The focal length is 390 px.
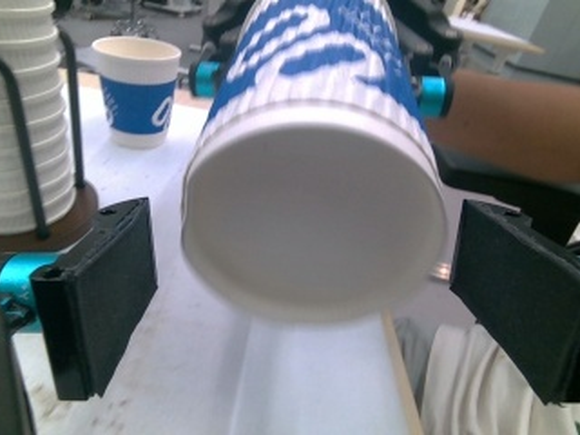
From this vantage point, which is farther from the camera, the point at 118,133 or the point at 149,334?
the point at 118,133

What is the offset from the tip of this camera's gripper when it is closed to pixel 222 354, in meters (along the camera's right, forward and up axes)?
(-0.042, 0.103, -0.070)

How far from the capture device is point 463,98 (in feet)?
1.104

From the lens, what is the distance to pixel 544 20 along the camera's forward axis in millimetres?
4068

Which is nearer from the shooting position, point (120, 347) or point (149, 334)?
point (120, 347)

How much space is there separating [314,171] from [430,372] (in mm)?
293

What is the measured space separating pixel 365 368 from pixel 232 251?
164mm

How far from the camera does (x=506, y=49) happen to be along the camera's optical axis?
2.748 metres

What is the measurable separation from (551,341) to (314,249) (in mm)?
50

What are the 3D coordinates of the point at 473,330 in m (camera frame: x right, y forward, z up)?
(0.166, 0.364, -0.102)

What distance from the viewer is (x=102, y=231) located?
3.23 inches

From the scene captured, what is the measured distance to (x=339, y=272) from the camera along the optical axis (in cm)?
10.1

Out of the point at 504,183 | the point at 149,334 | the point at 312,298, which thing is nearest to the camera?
the point at 312,298

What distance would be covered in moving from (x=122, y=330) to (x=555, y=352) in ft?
0.269

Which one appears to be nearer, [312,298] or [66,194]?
[312,298]

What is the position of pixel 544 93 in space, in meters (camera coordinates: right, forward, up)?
(0.217, 0.345, 0.106)

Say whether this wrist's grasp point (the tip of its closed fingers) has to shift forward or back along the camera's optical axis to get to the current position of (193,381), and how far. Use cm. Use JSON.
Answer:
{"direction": "forward", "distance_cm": 8.6}

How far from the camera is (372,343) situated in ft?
0.810

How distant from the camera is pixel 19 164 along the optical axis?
0.219 meters

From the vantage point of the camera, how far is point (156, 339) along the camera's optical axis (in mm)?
215

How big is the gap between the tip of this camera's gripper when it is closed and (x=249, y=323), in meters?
0.142

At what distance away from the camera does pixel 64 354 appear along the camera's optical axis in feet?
0.224

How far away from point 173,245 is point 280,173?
21.5cm

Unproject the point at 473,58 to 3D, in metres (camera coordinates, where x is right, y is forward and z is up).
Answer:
(1.548, 3.381, 1.338)

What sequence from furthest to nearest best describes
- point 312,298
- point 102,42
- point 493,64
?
point 493,64, point 102,42, point 312,298

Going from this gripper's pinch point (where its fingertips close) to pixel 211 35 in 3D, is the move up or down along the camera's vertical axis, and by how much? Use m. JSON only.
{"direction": "up", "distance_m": 0.094}

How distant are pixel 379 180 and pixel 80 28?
12.443 feet
